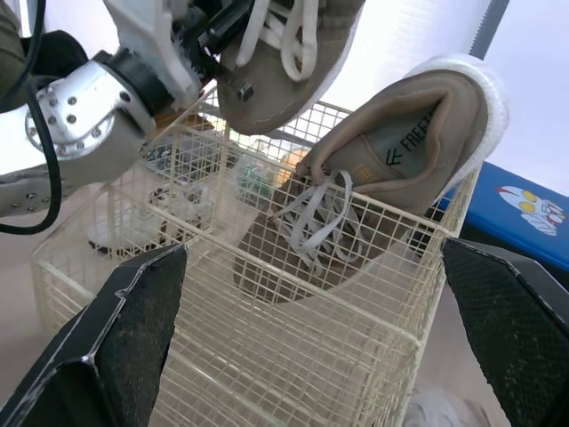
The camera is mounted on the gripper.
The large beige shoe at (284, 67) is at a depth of 22.2 centimeters.
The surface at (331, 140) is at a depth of 22.8 centimeters.
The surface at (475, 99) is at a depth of 19.8 centimeters.
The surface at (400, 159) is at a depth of 23.4 centimeters.
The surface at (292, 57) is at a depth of 21.8 centimeters.
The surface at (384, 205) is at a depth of 23.6 centimeters.
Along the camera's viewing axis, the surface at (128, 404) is 6.4 centimeters out.
